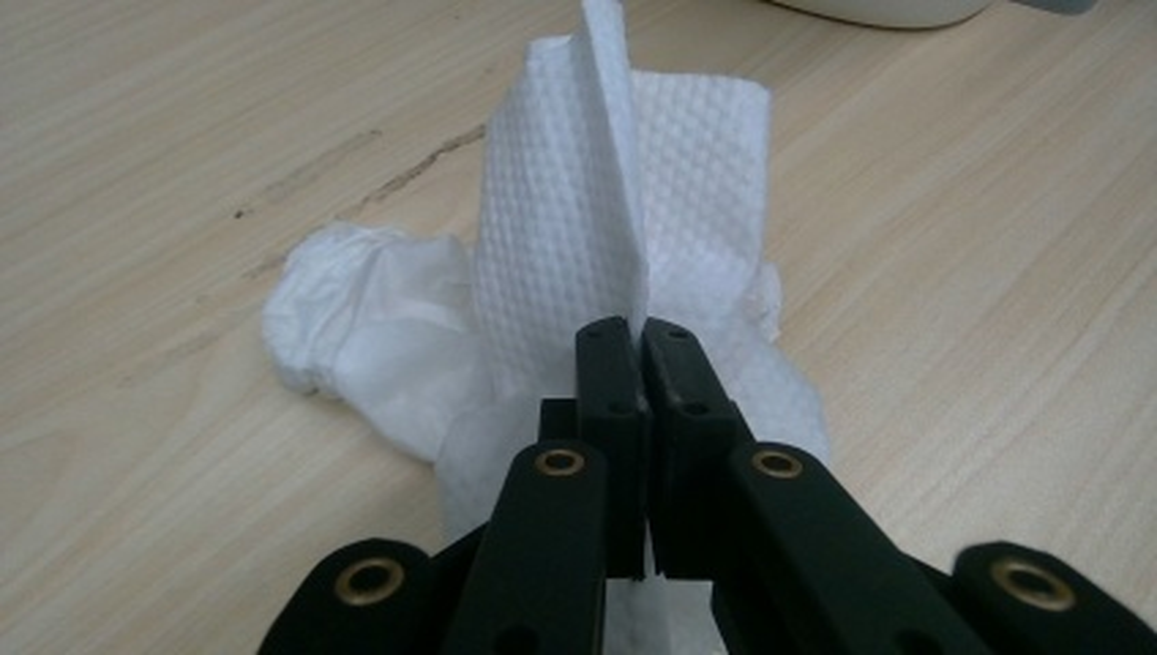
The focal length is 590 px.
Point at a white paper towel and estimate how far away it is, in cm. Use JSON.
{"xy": [623, 178], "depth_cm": 11.5}
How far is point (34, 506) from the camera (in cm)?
15.4
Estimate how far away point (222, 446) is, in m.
0.161
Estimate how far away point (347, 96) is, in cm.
21.6
